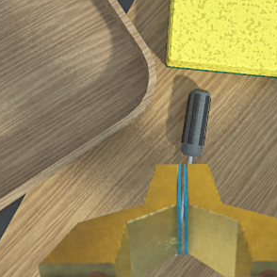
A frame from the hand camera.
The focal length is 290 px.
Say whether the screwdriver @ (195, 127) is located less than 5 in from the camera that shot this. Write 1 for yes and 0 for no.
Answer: 0
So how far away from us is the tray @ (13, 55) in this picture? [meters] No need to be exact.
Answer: 0.25 m.
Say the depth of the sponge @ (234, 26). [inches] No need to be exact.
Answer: Roughly 9 in from the viewpoint.
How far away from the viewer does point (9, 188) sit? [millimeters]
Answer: Point (9, 188) sits about 255 mm away.
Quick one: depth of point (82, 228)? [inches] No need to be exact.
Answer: 3 in from the camera.
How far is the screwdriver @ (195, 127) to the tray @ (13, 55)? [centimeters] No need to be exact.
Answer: The distance is about 16 cm.
